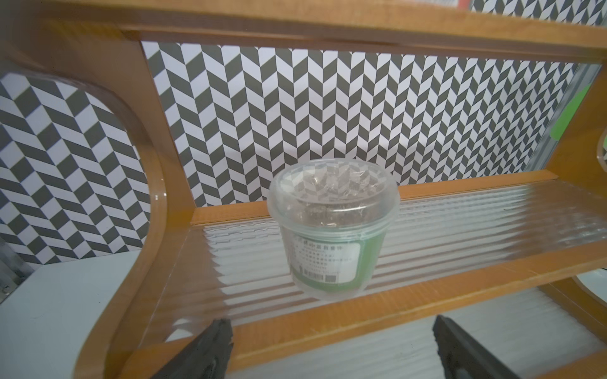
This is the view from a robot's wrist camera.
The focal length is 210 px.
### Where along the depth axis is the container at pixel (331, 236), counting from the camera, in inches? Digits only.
4.0

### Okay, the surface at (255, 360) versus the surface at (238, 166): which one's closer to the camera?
surface at (255, 360)

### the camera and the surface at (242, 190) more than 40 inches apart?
no

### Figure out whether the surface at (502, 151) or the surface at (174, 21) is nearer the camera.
surface at (174, 21)

